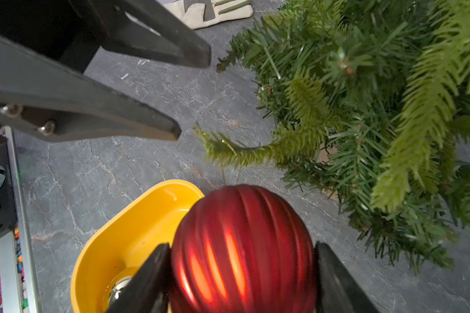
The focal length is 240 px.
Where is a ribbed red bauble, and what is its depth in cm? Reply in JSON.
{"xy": [242, 294], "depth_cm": 6.9}
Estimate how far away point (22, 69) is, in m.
0.08
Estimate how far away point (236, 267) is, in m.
0.07
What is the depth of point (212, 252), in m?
0.07
